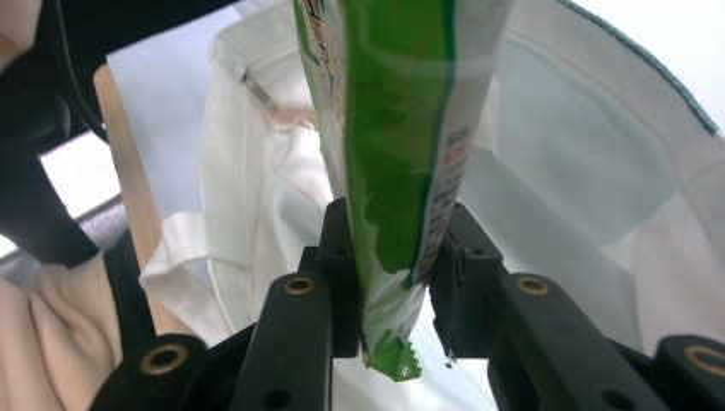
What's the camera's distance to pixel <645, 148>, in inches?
Approx. 6.1 inches
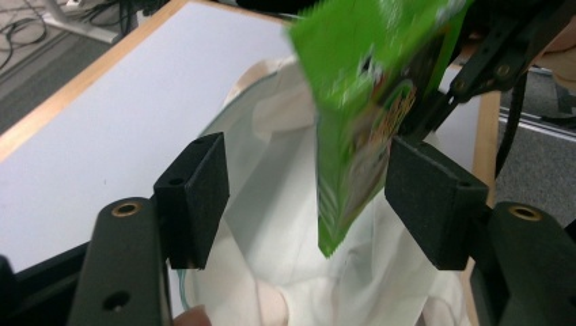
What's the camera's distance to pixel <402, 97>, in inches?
Approx. 5.9 inches
